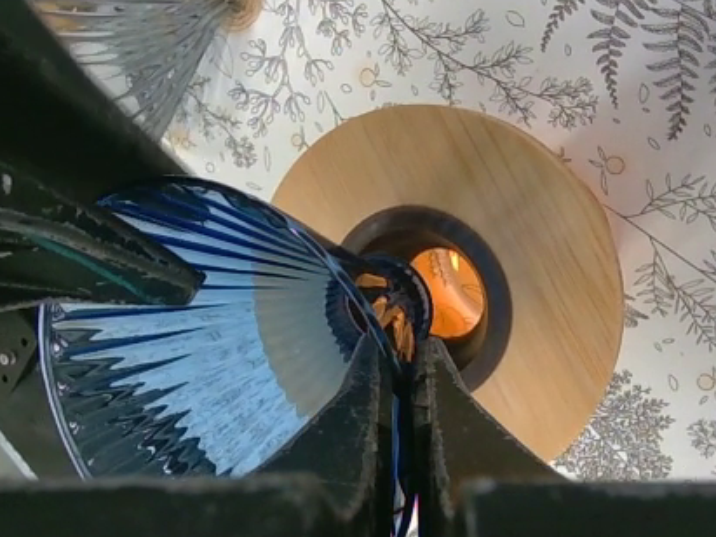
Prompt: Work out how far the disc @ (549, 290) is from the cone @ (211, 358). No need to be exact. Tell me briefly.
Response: The distance of the disc @ (549, 290) from the cone @ (211, 358) is about 0.09m.

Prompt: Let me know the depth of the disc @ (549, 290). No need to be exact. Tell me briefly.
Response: Along the camera's viewing axis, the disc @ (549, 290) is 0.19m out.

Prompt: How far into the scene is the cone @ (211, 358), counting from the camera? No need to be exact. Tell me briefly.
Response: The distance from the camera to the cone @ (211, 358) is 0.18m.

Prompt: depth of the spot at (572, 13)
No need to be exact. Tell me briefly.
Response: Measured from the camera, the spot at (572, 13) is 0.30m away.

